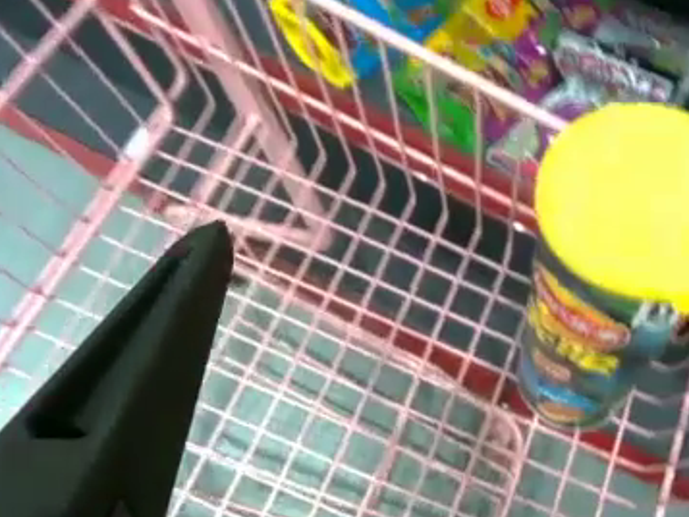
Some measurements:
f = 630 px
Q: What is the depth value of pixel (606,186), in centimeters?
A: 18.9cm.
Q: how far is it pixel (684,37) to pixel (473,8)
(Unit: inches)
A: 8.2in.
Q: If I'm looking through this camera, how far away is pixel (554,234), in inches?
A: 7.3in.
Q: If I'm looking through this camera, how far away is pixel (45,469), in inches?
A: 3.1in.
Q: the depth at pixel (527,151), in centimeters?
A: 51.4cm.
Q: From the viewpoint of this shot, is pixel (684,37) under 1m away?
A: Yes.
